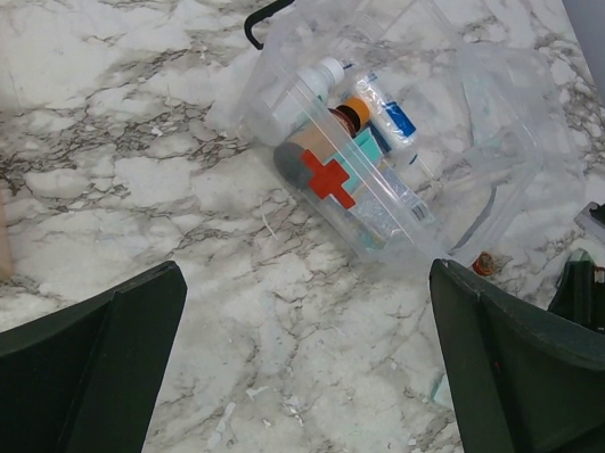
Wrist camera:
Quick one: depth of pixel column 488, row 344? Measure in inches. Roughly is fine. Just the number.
4
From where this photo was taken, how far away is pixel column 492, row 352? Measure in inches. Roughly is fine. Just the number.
4
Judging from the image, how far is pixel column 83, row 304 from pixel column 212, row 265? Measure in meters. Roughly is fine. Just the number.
0.26
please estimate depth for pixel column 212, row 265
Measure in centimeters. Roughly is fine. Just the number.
36
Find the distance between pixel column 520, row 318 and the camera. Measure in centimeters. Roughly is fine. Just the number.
9
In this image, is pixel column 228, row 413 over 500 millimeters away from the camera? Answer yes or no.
no
